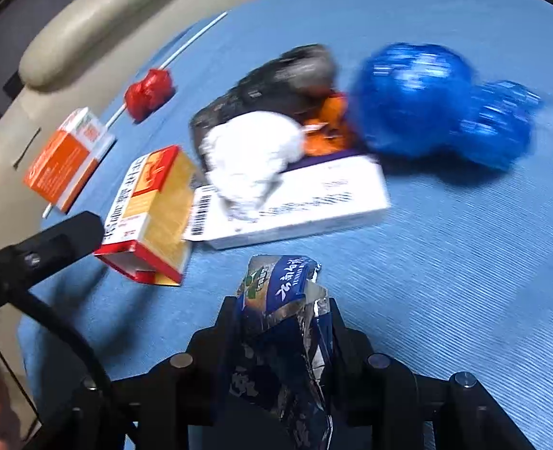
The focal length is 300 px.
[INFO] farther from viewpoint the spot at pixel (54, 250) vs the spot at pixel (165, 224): spot at pixel (165, 224)
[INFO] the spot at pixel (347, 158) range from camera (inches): 6
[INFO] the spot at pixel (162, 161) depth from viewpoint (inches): 7
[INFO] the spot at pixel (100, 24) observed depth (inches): 16
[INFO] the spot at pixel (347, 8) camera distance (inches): 13
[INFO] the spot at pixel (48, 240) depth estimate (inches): 4
